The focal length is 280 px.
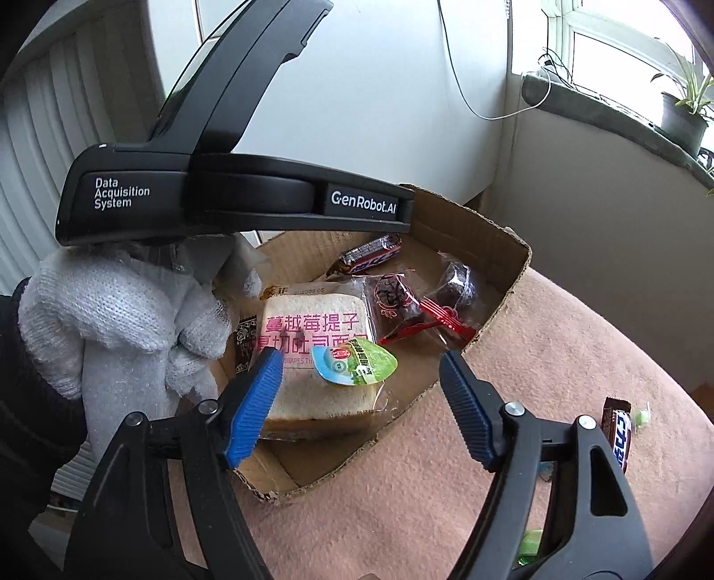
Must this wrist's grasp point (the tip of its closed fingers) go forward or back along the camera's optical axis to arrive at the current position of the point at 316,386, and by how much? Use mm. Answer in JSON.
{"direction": "forward", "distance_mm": 25}

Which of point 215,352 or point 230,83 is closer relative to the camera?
point 230,83

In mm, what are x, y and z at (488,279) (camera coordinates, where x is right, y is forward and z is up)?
(128, 250, 2)

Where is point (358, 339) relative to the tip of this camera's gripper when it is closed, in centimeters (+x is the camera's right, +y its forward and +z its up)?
(-0.1, 3.4, 0.2)

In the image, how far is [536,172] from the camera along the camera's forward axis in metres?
0.532

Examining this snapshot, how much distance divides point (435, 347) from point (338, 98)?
265 mm

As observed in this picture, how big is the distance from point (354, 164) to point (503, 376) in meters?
0.281

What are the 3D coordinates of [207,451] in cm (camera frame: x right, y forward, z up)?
(-4.0, 5.4, -4.5)

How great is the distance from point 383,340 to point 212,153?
0.170m

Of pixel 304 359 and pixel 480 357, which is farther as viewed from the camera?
pixel 480 357

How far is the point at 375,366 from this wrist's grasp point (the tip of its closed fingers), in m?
0.020

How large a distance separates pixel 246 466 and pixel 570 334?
0.923ft

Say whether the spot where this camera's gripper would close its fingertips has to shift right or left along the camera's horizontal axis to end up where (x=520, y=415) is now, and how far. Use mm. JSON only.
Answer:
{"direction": "right", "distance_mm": 49}

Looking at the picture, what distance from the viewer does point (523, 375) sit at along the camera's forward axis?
18.7 centimetres

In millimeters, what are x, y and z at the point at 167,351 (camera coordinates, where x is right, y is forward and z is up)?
(-80, 92, -29)

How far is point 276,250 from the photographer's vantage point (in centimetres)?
23.4

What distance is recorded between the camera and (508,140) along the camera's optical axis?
1.777ft

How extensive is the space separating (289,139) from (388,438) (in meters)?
0.274

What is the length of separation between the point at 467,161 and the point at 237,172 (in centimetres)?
55.3

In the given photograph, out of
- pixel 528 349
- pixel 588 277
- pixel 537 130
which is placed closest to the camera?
pixel 528 349

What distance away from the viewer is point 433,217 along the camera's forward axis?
0.273m

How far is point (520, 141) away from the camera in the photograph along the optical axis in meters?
0.519

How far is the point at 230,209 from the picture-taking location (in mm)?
65

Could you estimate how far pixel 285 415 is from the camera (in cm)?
14.2

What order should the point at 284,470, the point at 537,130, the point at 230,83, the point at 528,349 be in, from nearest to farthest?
the point at 230,83 < the point at 284,470 < the point at 528,349 < the point at 537,130

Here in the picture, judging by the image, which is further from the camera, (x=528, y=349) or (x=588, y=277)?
(x=588, y=277)

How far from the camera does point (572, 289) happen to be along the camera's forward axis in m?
0.589
